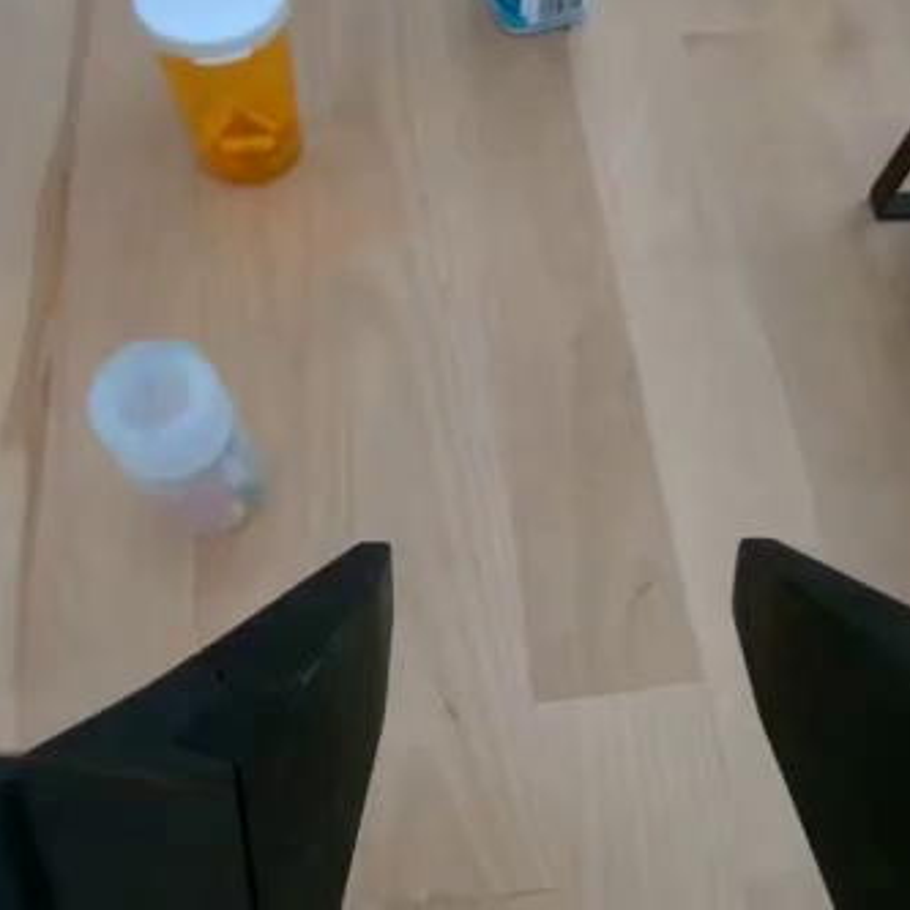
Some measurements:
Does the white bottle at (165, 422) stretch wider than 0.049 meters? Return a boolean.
False

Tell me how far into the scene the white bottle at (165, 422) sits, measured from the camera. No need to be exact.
Close to 0.21 meters.

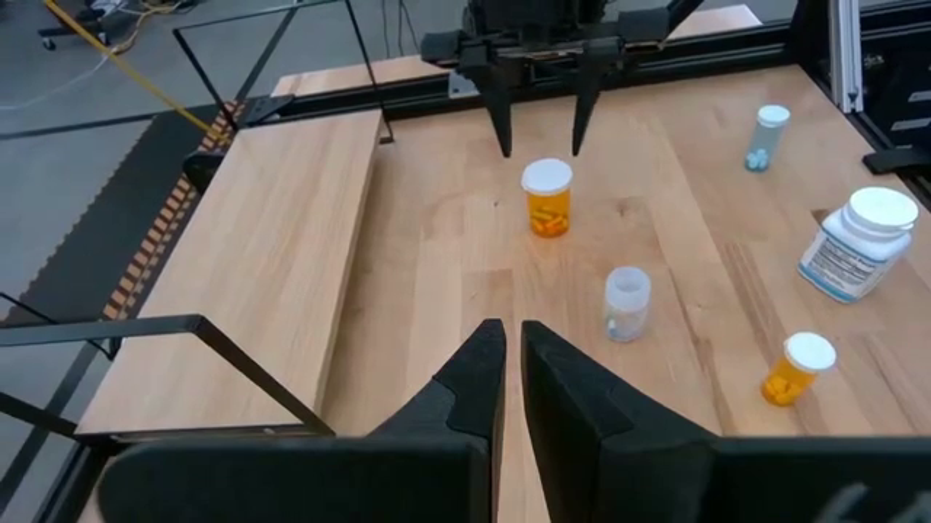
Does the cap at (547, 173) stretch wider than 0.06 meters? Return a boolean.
False

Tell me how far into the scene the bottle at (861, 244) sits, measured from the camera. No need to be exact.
Close to 0.33 meters.

